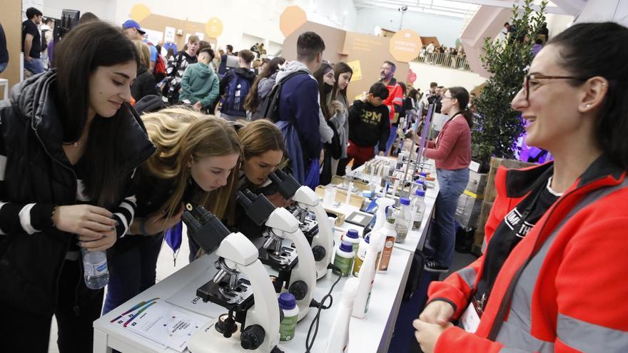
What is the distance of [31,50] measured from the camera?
18.7 ft

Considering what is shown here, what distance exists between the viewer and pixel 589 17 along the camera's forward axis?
3.63 meters

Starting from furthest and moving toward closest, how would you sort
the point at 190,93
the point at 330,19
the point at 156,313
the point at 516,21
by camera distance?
the point at 330,19, the point at 190,93, the point at 516,21, the point at 156,313

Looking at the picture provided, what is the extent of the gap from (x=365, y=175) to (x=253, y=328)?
247 centimetres

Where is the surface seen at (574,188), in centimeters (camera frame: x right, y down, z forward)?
(53, 2, 77)

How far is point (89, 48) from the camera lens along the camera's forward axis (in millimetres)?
1085

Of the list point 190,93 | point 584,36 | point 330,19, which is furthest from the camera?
point 330,19

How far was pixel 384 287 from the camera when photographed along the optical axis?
1.54 metres

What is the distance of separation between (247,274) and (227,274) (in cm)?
21

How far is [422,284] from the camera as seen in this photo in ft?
9.81

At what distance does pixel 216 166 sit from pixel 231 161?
2.5 inches

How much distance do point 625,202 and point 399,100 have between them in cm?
529

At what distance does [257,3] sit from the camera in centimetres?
1379

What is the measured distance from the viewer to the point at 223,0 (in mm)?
12625

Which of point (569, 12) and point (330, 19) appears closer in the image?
point (569, 12)

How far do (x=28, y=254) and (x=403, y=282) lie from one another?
4.84ft

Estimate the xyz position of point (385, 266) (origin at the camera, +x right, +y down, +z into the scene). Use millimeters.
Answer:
(313, 392, 1637)

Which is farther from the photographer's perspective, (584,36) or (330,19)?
(330,19)

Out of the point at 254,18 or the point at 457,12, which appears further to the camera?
the point at 457,12

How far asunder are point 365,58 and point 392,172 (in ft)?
15.3

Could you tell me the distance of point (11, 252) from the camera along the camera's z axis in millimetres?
1104

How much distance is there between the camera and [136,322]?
113cm

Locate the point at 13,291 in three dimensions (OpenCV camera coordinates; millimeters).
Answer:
(-891, 341, 1114)
